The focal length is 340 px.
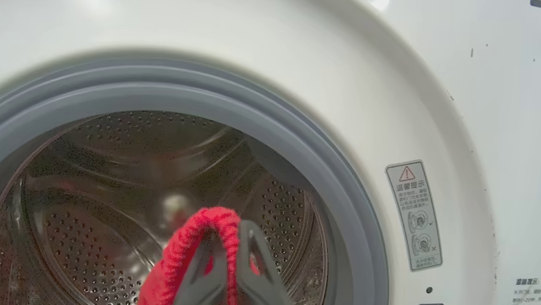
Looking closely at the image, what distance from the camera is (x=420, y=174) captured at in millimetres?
211

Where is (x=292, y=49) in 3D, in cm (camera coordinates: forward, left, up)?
(18.7, -1.1, 5.4)

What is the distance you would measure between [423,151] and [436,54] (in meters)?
0.05

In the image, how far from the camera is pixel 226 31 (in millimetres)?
178

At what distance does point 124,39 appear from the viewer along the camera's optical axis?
0.17 metres

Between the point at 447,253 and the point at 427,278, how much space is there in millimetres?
20

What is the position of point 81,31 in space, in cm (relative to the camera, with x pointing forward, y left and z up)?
(16.4, 9.5, 6.2)

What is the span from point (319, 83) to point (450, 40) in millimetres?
71

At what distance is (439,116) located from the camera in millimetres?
204

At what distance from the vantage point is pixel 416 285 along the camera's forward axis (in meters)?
0.22

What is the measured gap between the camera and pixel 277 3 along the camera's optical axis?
18.3 centimetres

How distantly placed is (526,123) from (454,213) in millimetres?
63

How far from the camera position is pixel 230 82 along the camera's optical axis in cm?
18.0

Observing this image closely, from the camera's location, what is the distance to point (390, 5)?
0.602 feet
